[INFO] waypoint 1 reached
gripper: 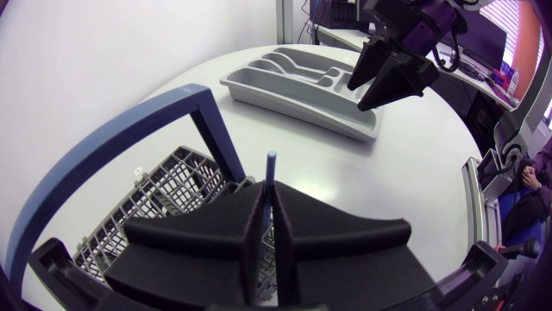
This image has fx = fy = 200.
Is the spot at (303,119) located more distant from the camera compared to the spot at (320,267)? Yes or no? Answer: yes
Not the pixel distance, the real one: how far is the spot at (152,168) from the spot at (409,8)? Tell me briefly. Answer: Best guess: 18.4in.
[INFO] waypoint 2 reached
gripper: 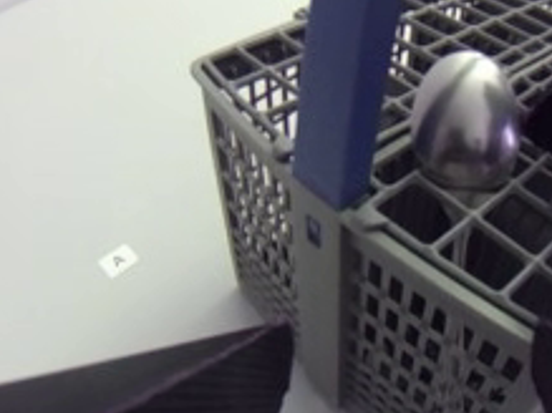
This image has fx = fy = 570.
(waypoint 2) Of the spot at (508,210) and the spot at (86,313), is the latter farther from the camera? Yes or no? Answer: yes
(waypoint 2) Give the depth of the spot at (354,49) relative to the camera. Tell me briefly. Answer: 4.2in from the camera.
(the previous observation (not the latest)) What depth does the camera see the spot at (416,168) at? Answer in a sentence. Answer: The camera is 11.2in from the spot at (416,168).
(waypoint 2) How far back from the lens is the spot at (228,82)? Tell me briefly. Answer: Approximately 6.9in.
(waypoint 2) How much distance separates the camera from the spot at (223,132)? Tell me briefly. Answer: Around 7.2in.
